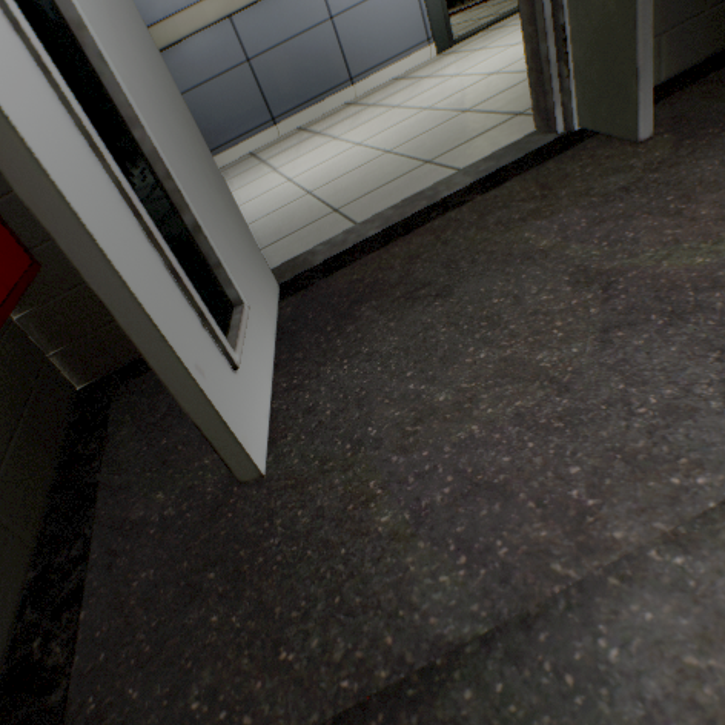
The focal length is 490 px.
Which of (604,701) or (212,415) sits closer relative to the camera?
(604,701)

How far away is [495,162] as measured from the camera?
211 centimetres

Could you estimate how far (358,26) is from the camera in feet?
14.9

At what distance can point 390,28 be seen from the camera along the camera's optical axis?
464cm

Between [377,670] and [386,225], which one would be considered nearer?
[377,670]

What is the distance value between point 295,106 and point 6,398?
410 cm

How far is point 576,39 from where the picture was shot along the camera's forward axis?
72.5 inches

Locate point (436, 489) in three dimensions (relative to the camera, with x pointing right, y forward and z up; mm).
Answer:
(134, 905, -236)

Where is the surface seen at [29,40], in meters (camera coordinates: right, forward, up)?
(-0.51, 0.75, 0.49)

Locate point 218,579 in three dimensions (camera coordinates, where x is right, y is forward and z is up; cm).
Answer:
(-28, 90, -42)

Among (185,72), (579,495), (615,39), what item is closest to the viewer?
(579,495)

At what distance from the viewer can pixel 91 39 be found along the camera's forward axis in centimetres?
98

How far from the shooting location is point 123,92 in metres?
1.04

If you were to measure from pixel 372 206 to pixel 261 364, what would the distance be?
1.18 m

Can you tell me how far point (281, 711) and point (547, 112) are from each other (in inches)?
87.8

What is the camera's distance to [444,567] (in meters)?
0.78

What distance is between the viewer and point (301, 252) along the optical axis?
211 cm

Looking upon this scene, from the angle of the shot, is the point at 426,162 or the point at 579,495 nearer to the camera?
the point at 579,495

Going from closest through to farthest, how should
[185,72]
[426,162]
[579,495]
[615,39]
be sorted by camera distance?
[579,495], [615,39], [426,162], [185,72]

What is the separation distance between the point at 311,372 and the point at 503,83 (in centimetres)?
259

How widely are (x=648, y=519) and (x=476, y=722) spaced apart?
0.38 m

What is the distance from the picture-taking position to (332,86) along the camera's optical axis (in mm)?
4670

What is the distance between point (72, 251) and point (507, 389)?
0.84 m
